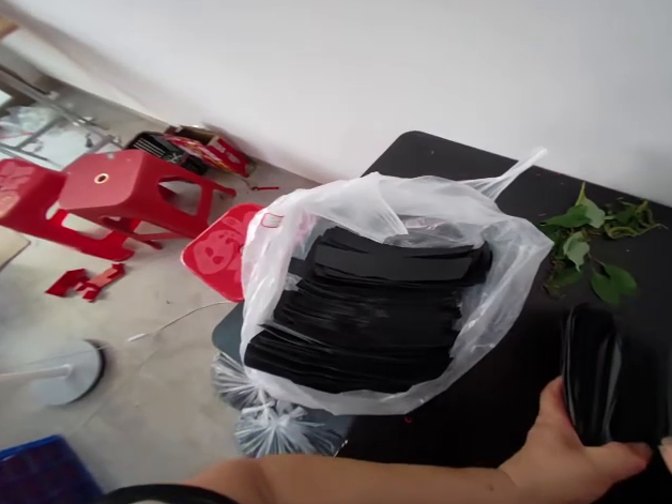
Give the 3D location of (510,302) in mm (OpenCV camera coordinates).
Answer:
(216, 83, 405)

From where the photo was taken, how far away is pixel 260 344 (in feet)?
1.447

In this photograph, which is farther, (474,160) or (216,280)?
(216,280)

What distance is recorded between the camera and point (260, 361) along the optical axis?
0.423 m

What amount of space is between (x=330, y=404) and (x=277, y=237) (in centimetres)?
27.6

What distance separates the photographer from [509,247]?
0.430 meters

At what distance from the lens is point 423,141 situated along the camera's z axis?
22.78 inches

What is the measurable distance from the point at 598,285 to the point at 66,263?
2.102m

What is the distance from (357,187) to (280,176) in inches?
50.87

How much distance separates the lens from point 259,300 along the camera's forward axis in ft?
1.560

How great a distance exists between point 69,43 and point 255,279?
1.492 m

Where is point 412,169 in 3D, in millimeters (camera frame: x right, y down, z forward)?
(139, -197, 584)

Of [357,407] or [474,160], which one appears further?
[474,160]

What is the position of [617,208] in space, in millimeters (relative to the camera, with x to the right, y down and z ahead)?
(415, -85, 456)

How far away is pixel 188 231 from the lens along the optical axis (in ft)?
4.491

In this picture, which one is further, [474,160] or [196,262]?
[196,262]

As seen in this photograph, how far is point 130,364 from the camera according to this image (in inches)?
59.05

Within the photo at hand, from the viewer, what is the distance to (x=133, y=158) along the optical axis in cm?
115.6

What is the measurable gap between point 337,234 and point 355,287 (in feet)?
0.454

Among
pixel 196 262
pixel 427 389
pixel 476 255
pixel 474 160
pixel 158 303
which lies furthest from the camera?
pixel 158 303

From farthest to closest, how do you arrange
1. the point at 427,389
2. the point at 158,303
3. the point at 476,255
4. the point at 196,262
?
the point at 158,303 → the point at 196,262 → the point at 476,255 → the point at 427,389

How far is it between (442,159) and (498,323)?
373mm

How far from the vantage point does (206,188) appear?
1445 millimetres
